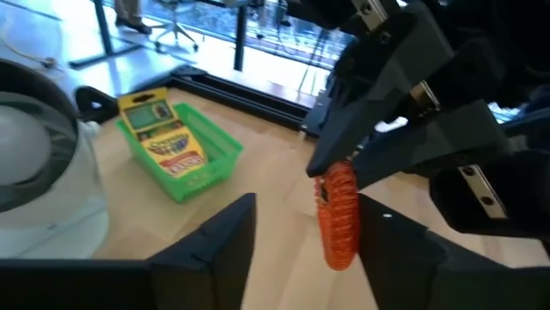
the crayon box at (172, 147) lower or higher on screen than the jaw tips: higher
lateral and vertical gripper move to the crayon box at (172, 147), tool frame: left 0.159 m, down 0.064 m
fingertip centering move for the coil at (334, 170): right 0.012 m, up 0.014 m
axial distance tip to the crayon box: 0.275 m
